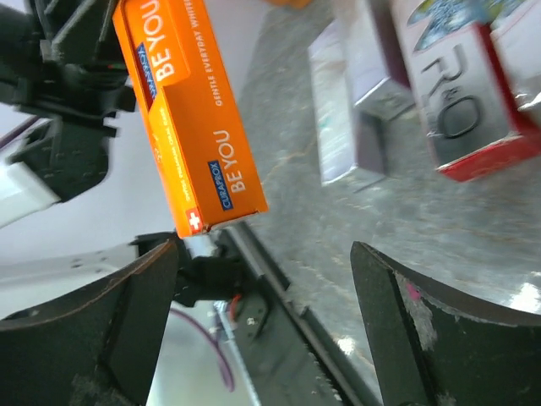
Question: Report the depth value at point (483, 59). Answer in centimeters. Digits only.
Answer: 19.3

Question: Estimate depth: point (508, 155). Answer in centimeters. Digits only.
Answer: 19.0

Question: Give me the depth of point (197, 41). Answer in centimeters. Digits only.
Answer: 14.7

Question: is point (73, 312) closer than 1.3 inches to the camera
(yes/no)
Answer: No

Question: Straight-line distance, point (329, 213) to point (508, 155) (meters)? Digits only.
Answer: 0.180

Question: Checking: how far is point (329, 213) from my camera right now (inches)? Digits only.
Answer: 13.7

